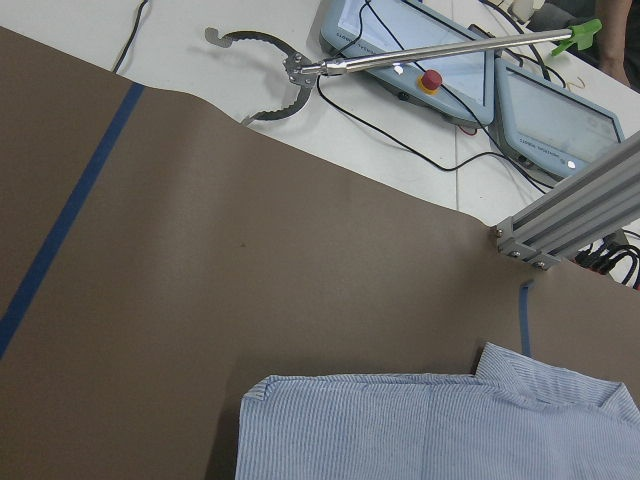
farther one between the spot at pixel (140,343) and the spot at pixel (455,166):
the spot at pixel (455,166)
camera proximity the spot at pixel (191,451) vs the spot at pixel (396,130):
the spot at pixel (191,451)
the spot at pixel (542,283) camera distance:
48.2 cm
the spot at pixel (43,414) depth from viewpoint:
25.8 cm
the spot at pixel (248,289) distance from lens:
34.5 cm
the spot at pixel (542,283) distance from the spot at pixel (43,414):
44.8 cm
